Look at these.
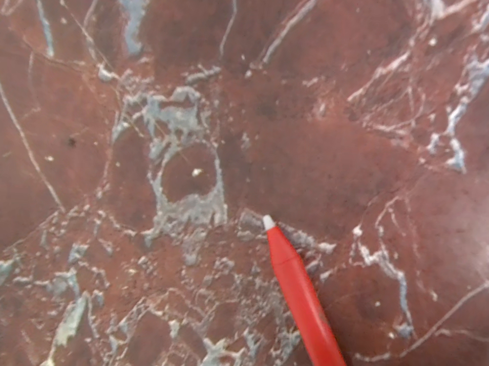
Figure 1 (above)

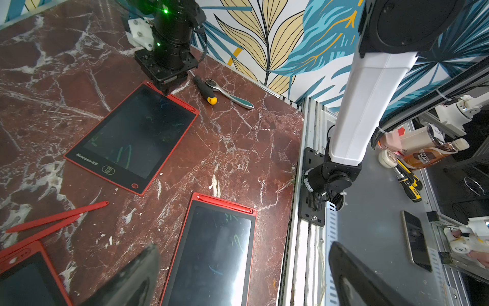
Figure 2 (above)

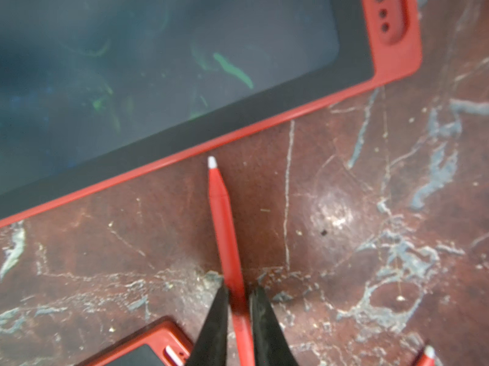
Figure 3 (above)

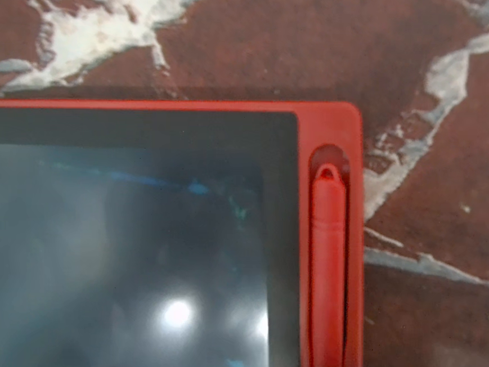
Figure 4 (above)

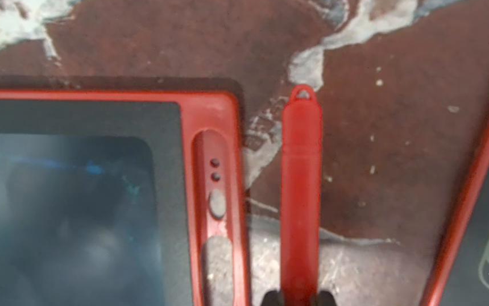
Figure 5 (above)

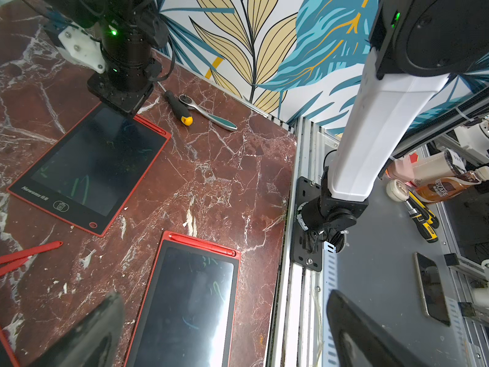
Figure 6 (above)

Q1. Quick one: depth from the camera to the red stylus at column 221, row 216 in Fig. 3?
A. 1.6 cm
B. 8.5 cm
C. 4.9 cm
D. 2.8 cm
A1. B. 8.5 cm

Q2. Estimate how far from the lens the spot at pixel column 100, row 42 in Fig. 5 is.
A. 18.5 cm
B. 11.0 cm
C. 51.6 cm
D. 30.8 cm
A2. B. 11.0 cm

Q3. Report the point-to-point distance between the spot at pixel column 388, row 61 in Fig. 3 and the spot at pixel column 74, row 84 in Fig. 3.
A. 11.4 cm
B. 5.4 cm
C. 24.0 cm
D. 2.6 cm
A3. A. 11.4 cm

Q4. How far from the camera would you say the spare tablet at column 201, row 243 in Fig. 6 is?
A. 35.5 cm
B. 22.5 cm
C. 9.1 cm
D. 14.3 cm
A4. A. 35.5 cm

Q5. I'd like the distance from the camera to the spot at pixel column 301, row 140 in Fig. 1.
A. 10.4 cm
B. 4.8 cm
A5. A. 10.4 cm

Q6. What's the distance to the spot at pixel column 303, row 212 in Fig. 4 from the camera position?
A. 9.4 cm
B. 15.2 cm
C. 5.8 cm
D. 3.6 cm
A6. A. 9.4 cm

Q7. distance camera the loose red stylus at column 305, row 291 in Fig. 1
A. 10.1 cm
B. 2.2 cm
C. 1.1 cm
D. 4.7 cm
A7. A. 10.1 cm

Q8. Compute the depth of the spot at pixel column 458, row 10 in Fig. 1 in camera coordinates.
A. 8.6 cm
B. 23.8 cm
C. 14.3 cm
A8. A. 8.6 cm

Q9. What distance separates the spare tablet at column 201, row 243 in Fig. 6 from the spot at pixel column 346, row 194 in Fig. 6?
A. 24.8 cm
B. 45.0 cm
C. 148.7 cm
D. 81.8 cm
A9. A. 24.8 cm

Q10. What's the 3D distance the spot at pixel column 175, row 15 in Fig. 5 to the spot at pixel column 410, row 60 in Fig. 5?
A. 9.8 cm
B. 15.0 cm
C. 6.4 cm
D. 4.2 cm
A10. C. 6.4 cm

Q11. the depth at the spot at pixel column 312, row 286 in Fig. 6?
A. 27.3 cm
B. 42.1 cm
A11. B. 42.1 cm

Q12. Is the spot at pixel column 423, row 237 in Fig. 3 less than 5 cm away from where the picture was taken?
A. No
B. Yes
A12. A. No

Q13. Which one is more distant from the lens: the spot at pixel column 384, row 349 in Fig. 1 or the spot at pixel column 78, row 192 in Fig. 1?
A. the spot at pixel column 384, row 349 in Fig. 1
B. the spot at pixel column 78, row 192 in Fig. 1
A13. B. the spot at pixel column 78, row 192 in Fig. 1

